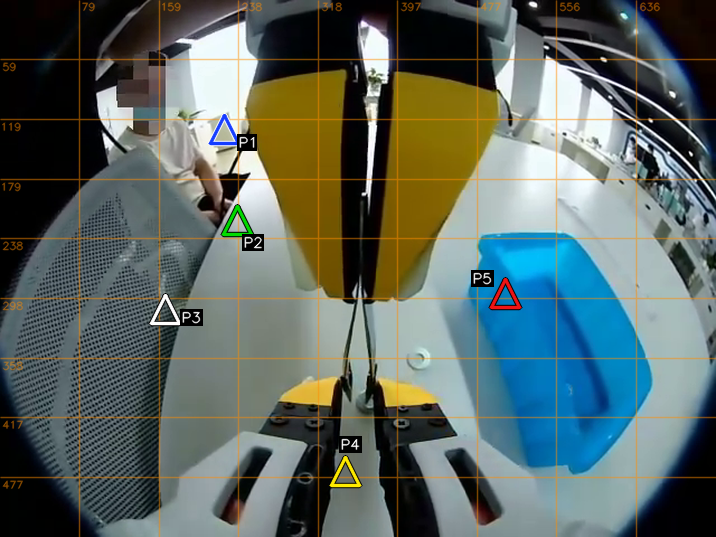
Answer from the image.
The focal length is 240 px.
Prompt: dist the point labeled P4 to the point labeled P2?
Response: 283 mm.

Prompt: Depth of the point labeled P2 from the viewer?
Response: 264 mm.

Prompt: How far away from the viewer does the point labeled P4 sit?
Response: 96 mm.

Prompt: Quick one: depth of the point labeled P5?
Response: 127 mm.

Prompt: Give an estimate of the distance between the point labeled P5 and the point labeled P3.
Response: 288 mm.

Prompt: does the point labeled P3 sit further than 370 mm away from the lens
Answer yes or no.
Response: No.

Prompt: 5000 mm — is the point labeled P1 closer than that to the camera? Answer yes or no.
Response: Yes.

